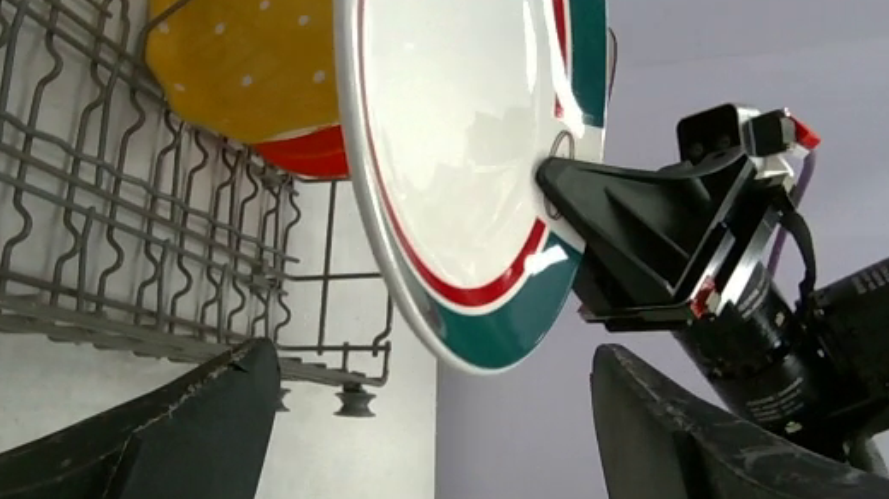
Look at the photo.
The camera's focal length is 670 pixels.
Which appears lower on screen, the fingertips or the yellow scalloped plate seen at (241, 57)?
The fingertips are lower in the shot.
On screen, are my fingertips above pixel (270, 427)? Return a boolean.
True.
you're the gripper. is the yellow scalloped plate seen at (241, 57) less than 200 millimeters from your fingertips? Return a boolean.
false
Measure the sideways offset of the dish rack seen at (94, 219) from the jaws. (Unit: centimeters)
Seen from the wrist camera, the dish rack seen at (94, 219) is offset from the fingertips by 19.0 centimeters to the left.
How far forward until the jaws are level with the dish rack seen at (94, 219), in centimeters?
Moving straight along its axis, the tool tip reaches the level of the dish rack seen at (94, 219) after 16.9 centimeters.
